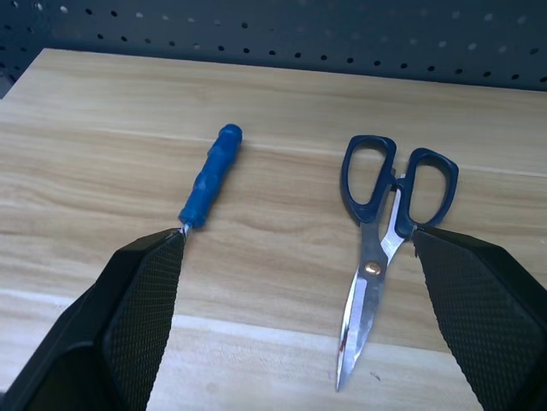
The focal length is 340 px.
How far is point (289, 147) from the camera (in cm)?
29.5
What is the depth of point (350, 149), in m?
0.28
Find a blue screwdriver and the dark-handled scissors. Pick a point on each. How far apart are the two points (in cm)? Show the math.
Blue screwdriver: pixel (210, 175), depth ≈ 25.6 cm
Dark-handled scissors: pixel (373, 248), depth ≈ 23.3 cm
Difference across the image ≈ 12.7 cm
Depth difference = 25.6 - 23.3 = 2.3 cm
Distance = sqrt(difference across the image^2 + depth difference^2) = sqrt(12.7^2 + 2.3^2) = 12.9 cm
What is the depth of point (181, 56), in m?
0.36
